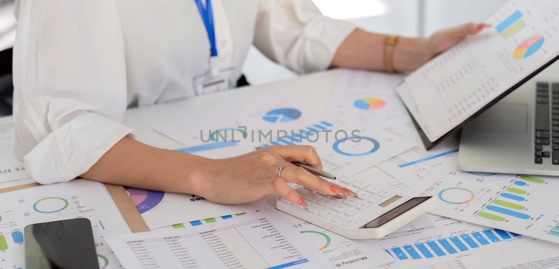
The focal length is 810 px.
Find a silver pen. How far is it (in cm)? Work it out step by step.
Location: (311, 169)
Endpoints: (256, 147), (335, 178)
Size in pixels = √((335 − 256)² + (178 − 147)²) = 85 px
True size ≈ 9.6 cm
Depth = focal length × true size / size in pixels = 810 × 9.6 / 85 = 91.5 cm
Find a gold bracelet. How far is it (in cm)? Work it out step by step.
Location: (390, 52)
Endpoints: (388, 72), (391, 36)
Size in pixels = √((391 − 388)² + (72 − 36)²) = 36 px
True size ≈ 5.9 cm
Depth = focal length × true size / size in pixels = 810 × 5.9 / 36 = 132.8 cm
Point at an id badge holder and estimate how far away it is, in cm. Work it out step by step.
Location: (213, 82)
Endpoints: (194, 87), (230, 77)
Size in pixels = √((230 − 194)² + (87 − 77)²) = 37 px
True size ≈ 5.9 cm
Depth = focal length × true size / size in pixels = 810 × 5.9 / 37 = 129.2 cm
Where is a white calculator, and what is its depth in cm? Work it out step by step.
Location: (358, 210)
Endpoints: (275, 206), (435, 206)
Size in pixels = 435 − 275 = 160 px
True size ≈ 17.2 cm
Depth = focal length × true size / size in pixels = 810 × 17.2 / 160 = 87.1 cm
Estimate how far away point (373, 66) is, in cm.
133.1
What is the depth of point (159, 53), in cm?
116.1
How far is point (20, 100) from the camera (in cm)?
98.7
